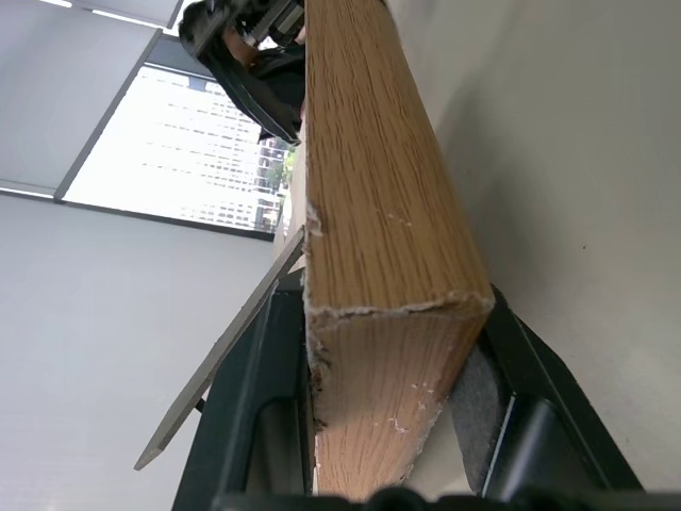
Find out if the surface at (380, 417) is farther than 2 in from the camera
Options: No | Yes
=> Yes
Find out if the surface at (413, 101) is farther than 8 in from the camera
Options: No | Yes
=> No
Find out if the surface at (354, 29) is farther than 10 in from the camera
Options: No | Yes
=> No
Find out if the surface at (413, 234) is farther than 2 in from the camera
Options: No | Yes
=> Yes
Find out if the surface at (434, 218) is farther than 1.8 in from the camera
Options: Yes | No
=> Yes
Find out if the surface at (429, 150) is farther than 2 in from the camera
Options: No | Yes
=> Yes
